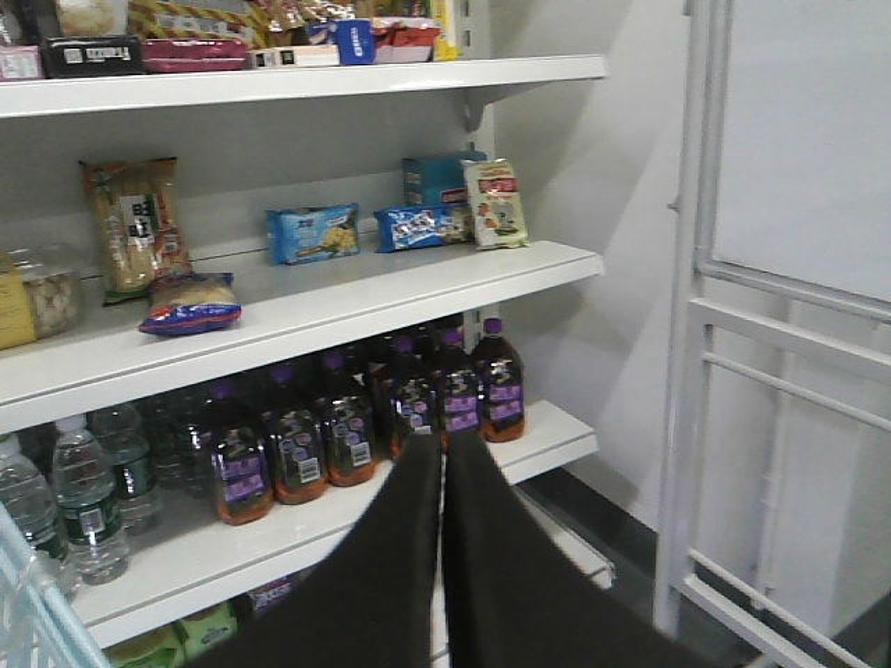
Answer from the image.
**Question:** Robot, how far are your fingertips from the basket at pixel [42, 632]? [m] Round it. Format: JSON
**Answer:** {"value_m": 0.32}

